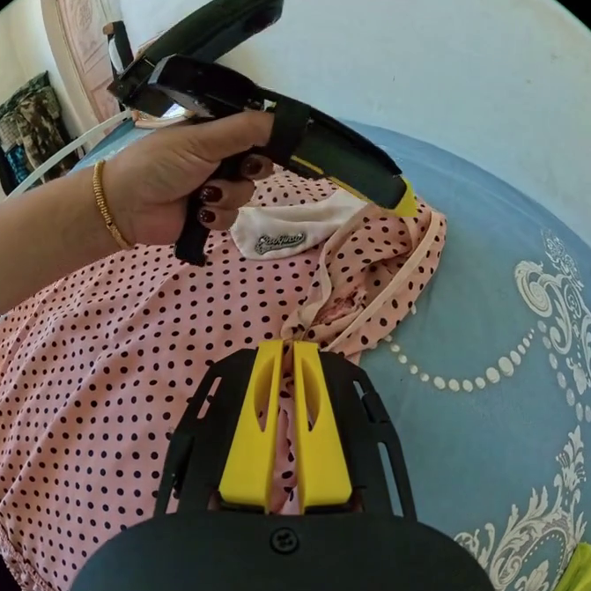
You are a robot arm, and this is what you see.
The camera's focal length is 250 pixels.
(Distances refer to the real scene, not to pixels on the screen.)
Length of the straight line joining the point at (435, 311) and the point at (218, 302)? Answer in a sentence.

The distance separating the point at (435, 311) and the point at (218, 302) is roughly 0.193 m.

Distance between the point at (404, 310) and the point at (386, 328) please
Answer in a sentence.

In the real scene, the point at (404, 310) and the point at (386, 328) are separated by 0.025 m, point to point.

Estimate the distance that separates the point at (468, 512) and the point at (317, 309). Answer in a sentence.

Taking depth into account, the point at (468, 512) and the point at (317, 309) are 0.191 m apart.

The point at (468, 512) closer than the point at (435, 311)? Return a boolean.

True

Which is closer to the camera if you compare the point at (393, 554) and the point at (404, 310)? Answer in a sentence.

Of the point at (404, 310) and the point at (393, 554), the one nearer the lens is the point at (393, 554).

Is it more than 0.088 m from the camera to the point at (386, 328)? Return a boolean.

True

